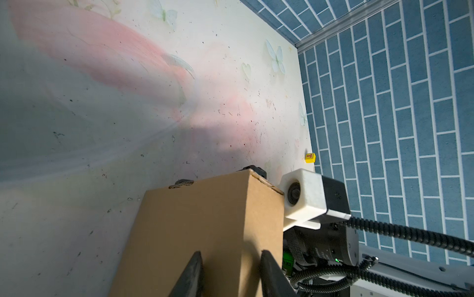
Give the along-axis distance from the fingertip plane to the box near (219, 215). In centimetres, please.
about 1.9 centimetres
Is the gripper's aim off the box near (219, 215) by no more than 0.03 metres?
yes
